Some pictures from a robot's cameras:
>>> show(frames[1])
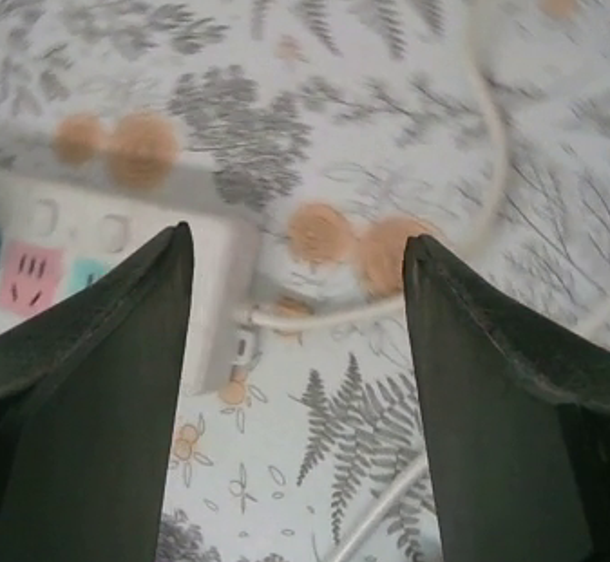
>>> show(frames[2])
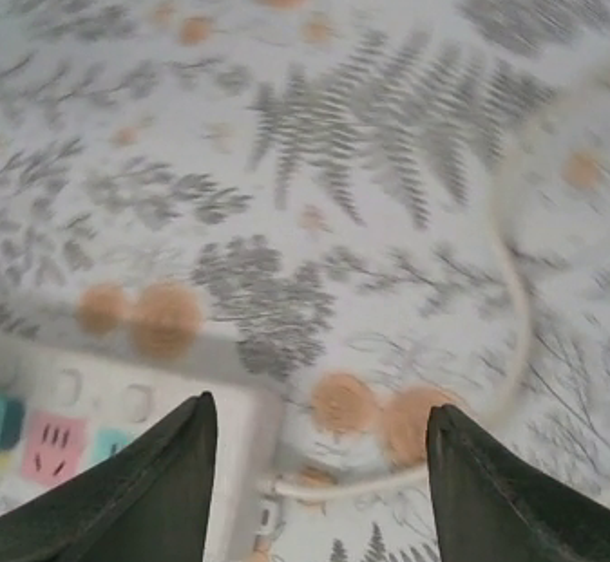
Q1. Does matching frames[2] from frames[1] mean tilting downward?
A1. no

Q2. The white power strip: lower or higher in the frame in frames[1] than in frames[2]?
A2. higher

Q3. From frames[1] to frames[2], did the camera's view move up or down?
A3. up

